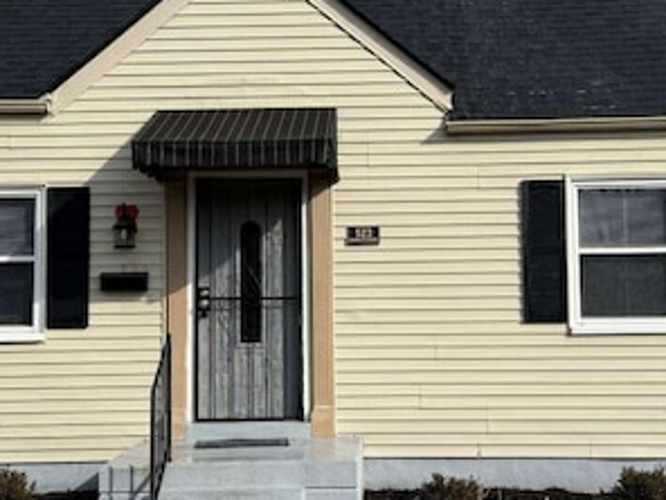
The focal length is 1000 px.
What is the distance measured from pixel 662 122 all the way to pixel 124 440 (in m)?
5.38

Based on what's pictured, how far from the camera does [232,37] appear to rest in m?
8.83

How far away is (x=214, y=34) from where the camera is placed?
8.83 metres

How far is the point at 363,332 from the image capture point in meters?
8.59

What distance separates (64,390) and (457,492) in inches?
136

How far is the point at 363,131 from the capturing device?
344 inches

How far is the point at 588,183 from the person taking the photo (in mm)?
8702

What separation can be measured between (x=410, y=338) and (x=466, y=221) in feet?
3.71

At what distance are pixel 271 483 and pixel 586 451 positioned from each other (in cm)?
289

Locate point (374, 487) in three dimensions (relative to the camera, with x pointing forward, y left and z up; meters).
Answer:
(8.48, -0.36, -2.01)

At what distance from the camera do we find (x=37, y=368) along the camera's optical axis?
859 centimetres

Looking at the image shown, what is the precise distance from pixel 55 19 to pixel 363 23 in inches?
124

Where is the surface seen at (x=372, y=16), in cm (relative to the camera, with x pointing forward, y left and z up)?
(964, -38, 227)

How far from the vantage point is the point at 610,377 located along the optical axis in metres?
8.54

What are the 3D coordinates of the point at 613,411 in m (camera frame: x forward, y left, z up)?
(8.53, -2.40, -1.38)

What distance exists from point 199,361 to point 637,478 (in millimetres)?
3722

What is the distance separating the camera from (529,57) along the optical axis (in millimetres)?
9260

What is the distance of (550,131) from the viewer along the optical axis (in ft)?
28.5

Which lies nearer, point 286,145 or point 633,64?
point 286,145

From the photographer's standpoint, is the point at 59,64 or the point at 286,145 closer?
the point at 286,145
